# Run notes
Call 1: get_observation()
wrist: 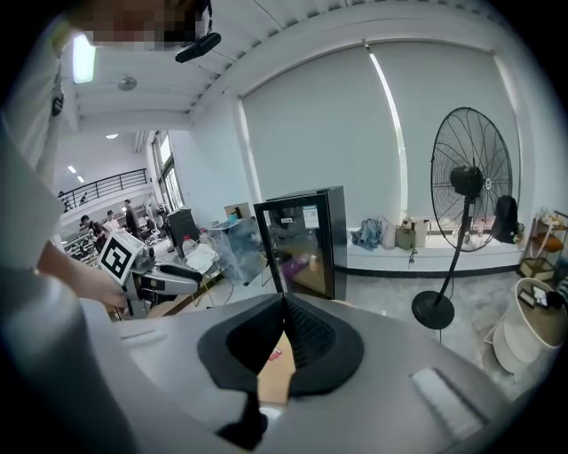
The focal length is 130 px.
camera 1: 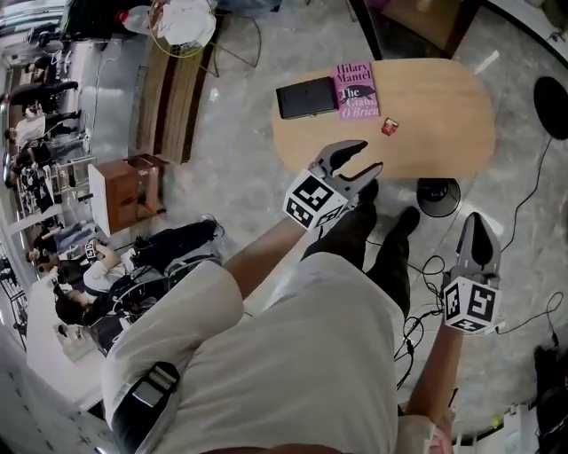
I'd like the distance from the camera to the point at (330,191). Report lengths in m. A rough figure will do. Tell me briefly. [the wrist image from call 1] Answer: About 0.6 meters from the camera.
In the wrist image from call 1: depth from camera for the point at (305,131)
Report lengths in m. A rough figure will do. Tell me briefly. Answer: 1.3 meters from the camera.
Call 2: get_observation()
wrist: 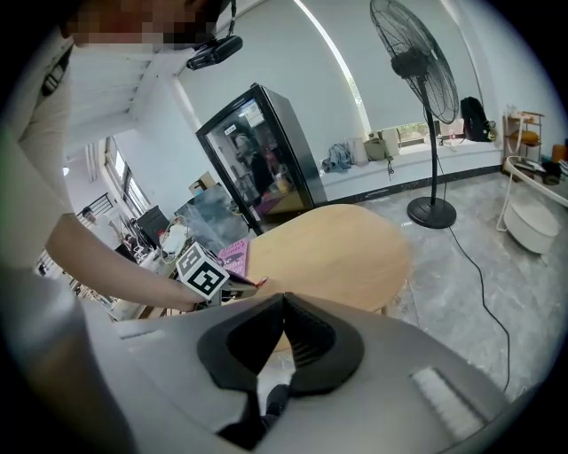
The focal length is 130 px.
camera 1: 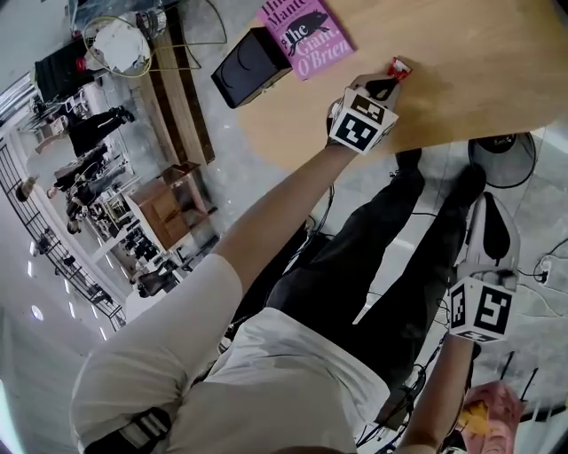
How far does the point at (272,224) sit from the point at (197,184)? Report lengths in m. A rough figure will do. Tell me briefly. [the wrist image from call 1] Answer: ~2.5 meters
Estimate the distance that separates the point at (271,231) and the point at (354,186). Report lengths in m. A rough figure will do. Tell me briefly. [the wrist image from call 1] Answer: Close to 1.1 meters.
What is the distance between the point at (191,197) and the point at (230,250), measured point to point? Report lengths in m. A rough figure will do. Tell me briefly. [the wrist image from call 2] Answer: Roughly 1.9 meters in a straight line.
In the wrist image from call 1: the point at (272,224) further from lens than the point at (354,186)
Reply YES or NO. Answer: NO
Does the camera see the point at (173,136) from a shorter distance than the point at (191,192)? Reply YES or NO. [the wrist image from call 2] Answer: YES
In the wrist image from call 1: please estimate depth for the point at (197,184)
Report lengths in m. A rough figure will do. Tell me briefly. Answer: 2.4 meters from the camera.
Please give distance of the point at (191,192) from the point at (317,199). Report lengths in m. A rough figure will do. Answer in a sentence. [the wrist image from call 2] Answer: The distance is about 2.0 meters.
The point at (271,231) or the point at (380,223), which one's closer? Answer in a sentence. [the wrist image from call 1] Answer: The point at (271,231) is the nearer one.
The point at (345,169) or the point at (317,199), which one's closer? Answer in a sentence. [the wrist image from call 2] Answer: I'd say the point at (317,199).
